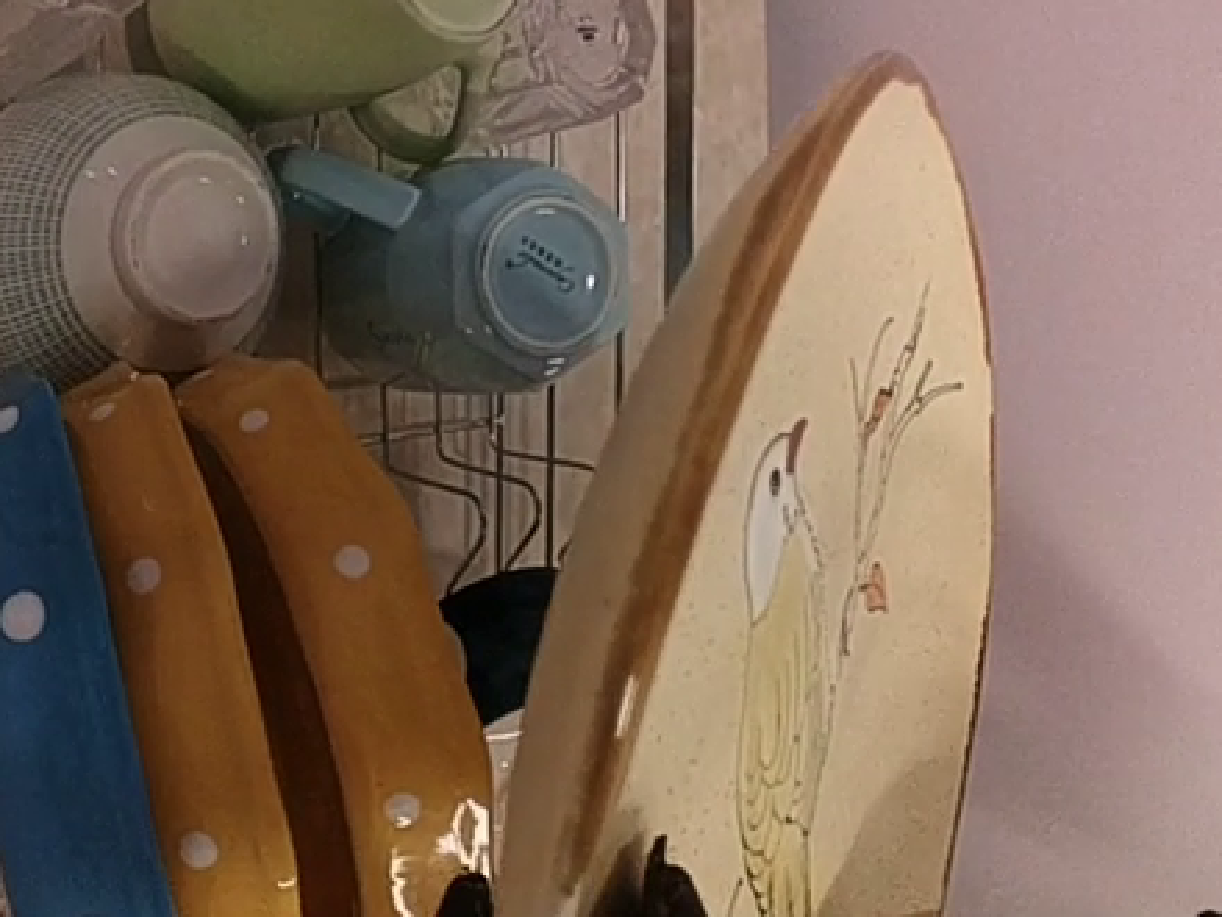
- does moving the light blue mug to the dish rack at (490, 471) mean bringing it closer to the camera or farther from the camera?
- Farther.
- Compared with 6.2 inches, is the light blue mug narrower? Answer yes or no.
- Yes.
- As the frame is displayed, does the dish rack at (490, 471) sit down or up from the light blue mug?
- Down.
